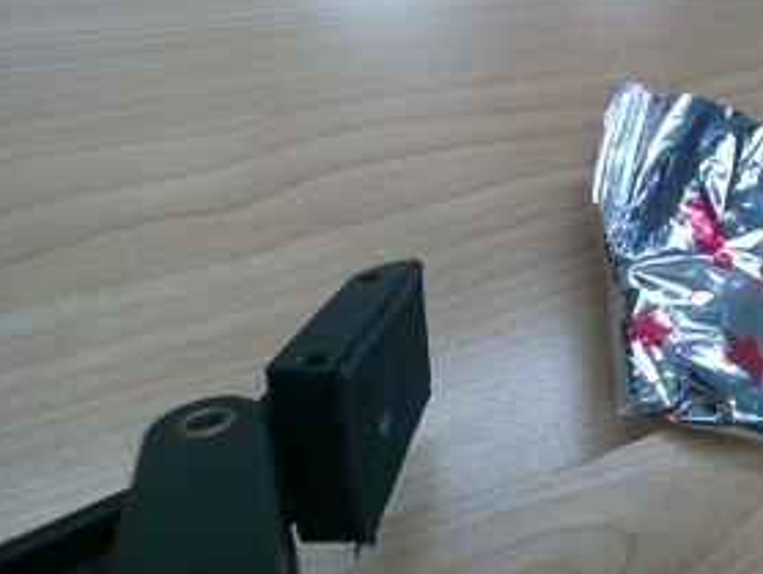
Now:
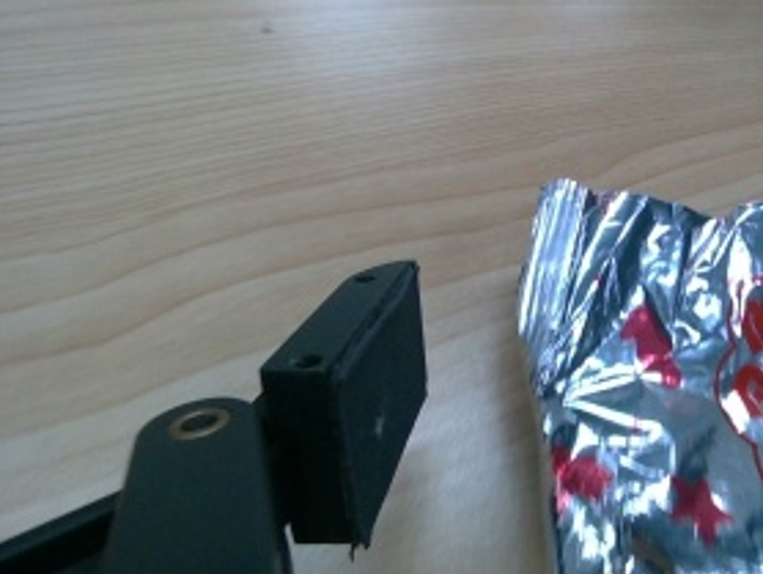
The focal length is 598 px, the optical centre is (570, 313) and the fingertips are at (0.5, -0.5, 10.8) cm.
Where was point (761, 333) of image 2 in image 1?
out of view
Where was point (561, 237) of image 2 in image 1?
[628, 130]
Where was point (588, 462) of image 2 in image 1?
[649, 318]
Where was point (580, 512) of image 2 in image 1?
[644, 354]
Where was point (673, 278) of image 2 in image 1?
[727, 176]
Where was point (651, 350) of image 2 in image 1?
[705, 235]
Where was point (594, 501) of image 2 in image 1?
[655, 348]
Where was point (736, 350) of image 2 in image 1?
out of view
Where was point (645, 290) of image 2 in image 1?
[701, 184]
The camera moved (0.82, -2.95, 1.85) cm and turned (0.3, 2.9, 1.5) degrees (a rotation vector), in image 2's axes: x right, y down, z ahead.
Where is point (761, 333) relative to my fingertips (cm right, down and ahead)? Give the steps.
Match in image 1: out of view, so can't triangulate
Estimated depth ≈ 15.0 cm
Right of the camera = (x − centre x) × depth / focal length = (761 − 570) × 15.0 / 598 = 4.8 cm
Down from the camera = (y − centre y) × depth / focal length = (333 − 313) × 15.0 / 598 = 0.5 cm
From the fingertips = (right, down, depth) − fingertips = (4.8, 0.5, 15.0) − (0.5, -0.5, 10.8) = (4.3, 1.0, 4.2) cm
Between the fingers? no
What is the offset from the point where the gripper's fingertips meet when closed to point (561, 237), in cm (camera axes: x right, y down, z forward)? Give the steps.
Match in image 1: (628, 130)
Lens distortion: small
Corrected for the turn = (628, 130) rotated by (-0.3, -2.9, -1.5) degrees = (593, 133)
Disparity in y = 133 − 237 = -104 px
Pixels from centre = 133 − 313 = -180 px
Depth = (focal length × move down − pixels from centre × move ahead) / disparity = (598 × (-2.95) − (-180) × 1.85) / (-104) = (-1764.1 − (-333)) / (-104) = -1431.1 / (-104) = 13.8 cm
Right of the camera = (x − centre x) × depth / focal length = (561 − 570) × 13.8 / 598 = -0.2 cm
Down from the camera = (y − centre y) × depth / focal length = (237 − 313) × 13.8 / 598 = -1.8 cm
From the fingertips = (right, down, depth) − fingertips = (-0.2, -1.8, 13.8) − (0.5, -0.5, 10.8) = (-0.7, -1.3, 3.0) cm
Between the fingers? no
